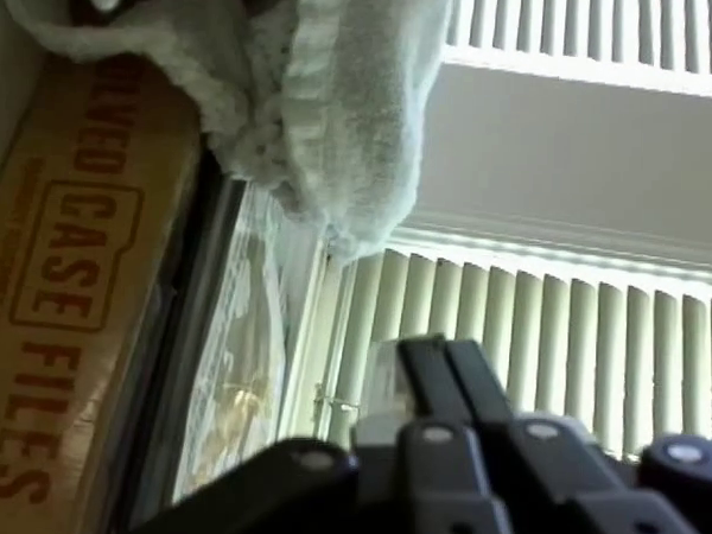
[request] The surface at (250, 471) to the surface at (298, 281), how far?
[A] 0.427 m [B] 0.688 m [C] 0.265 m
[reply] A
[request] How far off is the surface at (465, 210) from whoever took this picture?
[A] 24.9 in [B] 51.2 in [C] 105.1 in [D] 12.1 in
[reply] A
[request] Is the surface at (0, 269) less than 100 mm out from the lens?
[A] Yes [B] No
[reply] B
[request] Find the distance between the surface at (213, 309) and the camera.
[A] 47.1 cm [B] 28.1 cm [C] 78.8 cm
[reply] B
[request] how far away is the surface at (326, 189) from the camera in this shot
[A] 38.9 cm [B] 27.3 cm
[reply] B
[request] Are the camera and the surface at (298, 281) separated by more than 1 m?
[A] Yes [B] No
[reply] B
